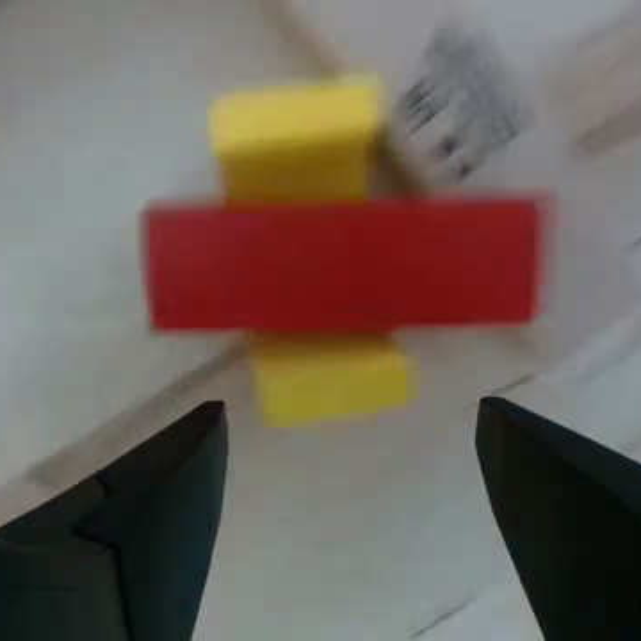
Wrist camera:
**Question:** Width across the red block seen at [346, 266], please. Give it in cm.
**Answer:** 2.3 centimeters

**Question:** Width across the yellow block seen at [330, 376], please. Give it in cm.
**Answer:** 1.5 centimeters

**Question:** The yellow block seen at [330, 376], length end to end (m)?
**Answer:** 0.029 meters

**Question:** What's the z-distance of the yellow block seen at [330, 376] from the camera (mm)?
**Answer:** 110 millimeters

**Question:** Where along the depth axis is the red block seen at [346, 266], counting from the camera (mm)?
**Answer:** 105 millimeters

